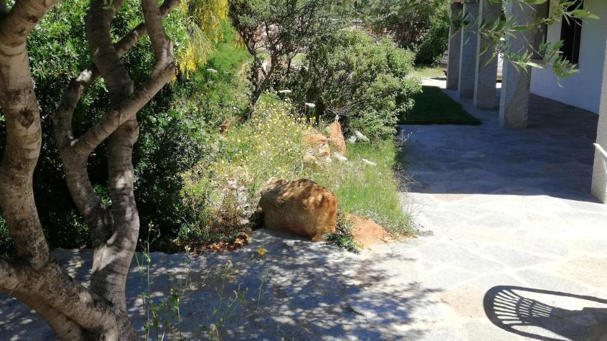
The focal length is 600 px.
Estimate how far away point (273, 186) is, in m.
6.770
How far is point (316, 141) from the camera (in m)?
8.734
